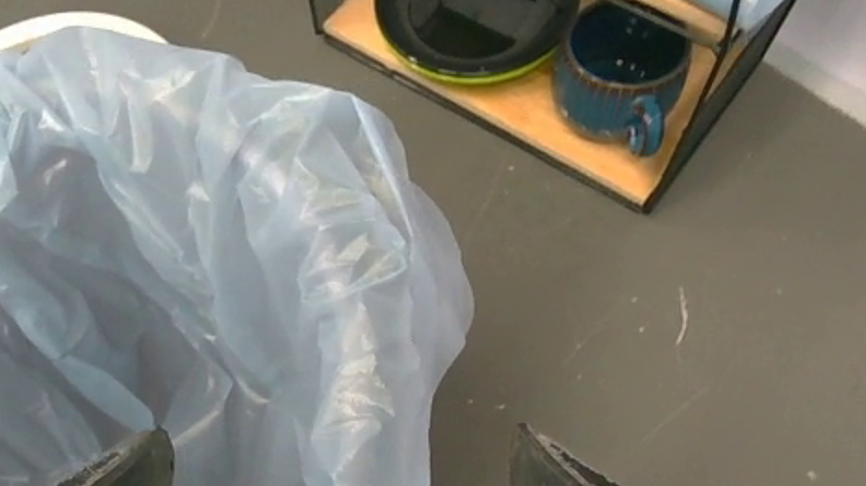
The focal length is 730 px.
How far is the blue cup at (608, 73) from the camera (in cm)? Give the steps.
Actual size ~ 7.7 cm
Endpoints: (561, 54), (675, 100)
Size in pixels = sqrt((675 - 561)**2 + (100 - 54)**2) = 123 px
Depth = focal length * actual size / size in pixels = 730 * 7.7 / 123 = 45.7 cm
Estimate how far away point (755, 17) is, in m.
0.34
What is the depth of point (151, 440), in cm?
13.3
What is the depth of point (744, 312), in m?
0.47
